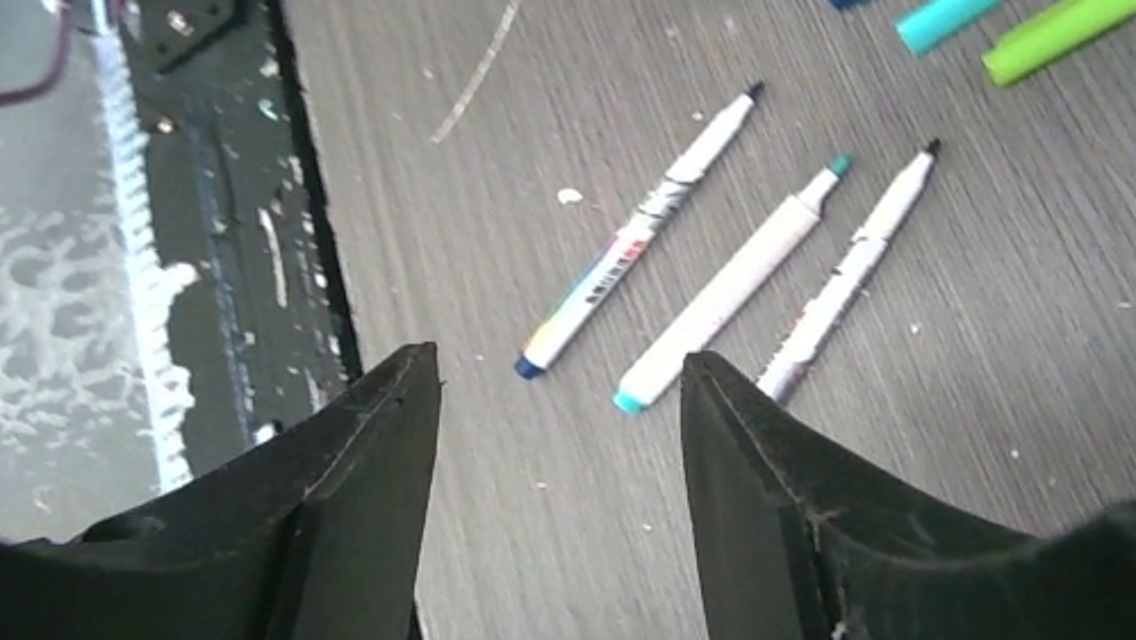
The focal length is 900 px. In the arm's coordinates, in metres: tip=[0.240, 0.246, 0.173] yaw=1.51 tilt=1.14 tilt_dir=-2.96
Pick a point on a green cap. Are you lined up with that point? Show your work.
Green cap: at (1100, 5)
Spot straight below the gripper: (793, 406)
Error right in the image ≈ 0.098 m
Error up in the image ≈ 0.109 m
Image right, in the arm's axes = (cos(yaw), sin(yaw)) = (cos(1.51), sin(1.51)) = (0.061, 0.998)
Image up, in the arm's axes = (-sin(yaw), cos(yaw)) = (-0.998, 0.061)
Move = error right × image right + error up × image up = 0.098 × (0.061, 0.998) + 0.109 × (-0.998, 0.061) = (-0.103, 0.104) m
Goal = tip + move = (0.240, 0.246) + (-0.103, 0.104) = (0.137, 0.350) m
Length of the move = √((-0.103)² + 0.104²) = 0.146 m
Lined up (within 0.02 m)? 0.146 ≥ 0.02, so no
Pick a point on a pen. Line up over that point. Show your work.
Pen: at (686, 171)
Spot straight below the gripper: (793, 406)
Error right in the image ≈ -0.031 m
Error up in the image ≈ 0.081 m
Image right, in the arm's axes = (cos(yaw), sin(yaw)) = (cos(1.51), sin(1.51)) = (0.061, 0.998)
Image up, in the arm's axes = (-sin(yaw), cos(yaw)) = (-0.998, 0.061)
Move = error right × image right + error up × image up = -0.031 × (0.061, 0.998) + 0.081 × (-0.998, 0.061) = (-0.083, -0.026) m
Goal = tip + move = (0.240, 0.246) + (-0.083, -0.026) = (0.157, 0.220) m
Length of the move = √((-0.083)² + (-0.026)²) = 0.087 m
Lined up before moving (within 0.02 m)? 0.087 ≥ 0.02, so no
